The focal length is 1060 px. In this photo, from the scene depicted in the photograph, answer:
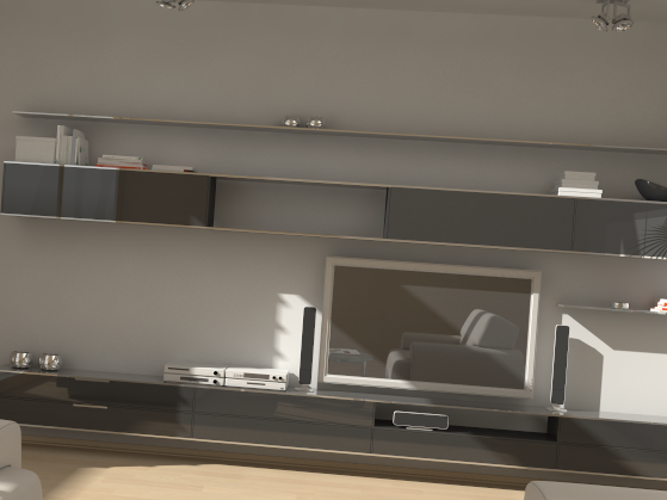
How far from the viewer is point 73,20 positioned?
6246mm

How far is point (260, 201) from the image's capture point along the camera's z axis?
246 inches

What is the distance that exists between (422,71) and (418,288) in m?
1.26

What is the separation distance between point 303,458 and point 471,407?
1043 mm

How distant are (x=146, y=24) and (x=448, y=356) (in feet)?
8.64

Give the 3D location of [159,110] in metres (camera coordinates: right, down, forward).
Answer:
(-1.04, -0.83, 6.24)

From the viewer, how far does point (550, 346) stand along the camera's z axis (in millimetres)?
6223

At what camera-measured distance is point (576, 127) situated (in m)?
6.23

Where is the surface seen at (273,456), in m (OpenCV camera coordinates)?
(-0.35, 1.22, 6.22)

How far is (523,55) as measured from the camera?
6.23 metres

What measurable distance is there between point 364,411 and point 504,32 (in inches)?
91.3

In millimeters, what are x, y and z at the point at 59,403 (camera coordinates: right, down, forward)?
(-1567, 881, 5933)

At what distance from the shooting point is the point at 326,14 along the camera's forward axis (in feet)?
20.5

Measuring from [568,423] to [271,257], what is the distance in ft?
6.25

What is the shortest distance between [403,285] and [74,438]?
7.09ft

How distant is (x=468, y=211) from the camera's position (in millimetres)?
5930

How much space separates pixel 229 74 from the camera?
6240mm

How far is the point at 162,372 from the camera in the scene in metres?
6.23
